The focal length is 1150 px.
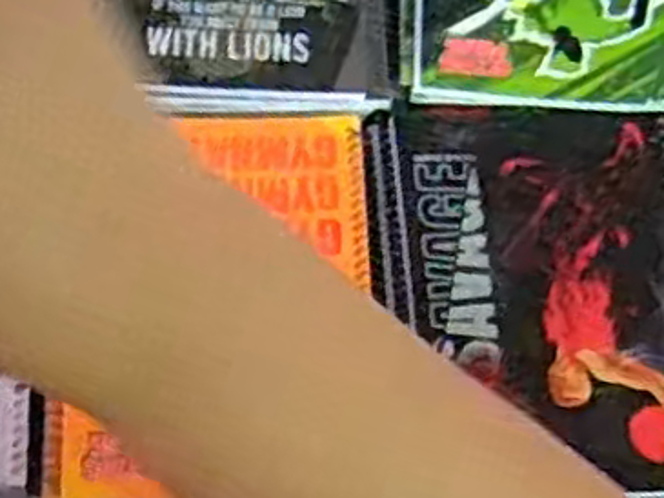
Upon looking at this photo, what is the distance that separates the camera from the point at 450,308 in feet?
1.86

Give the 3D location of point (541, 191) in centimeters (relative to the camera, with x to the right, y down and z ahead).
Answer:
(10.4, -2.9, 59.6)

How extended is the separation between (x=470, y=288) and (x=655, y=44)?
0.17 metres

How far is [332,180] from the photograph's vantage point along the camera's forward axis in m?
0.59

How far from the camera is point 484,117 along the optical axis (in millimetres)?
610

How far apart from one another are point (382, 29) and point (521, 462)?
39.4 centimetres

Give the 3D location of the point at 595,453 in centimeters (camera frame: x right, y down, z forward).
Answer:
(12.2, 9.6, 55.5)

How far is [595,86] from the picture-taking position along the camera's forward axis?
0.62 metres

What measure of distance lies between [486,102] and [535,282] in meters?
0.10

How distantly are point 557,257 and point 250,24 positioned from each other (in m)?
0.20

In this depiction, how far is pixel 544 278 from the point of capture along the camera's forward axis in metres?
0.58

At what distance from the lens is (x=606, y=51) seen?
62.8 cm

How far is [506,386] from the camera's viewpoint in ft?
1.84

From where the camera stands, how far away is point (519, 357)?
564 mm

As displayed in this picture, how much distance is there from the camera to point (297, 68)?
60.7 cm

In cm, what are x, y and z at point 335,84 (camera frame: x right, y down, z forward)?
(0.1, -8.6, 60.5)
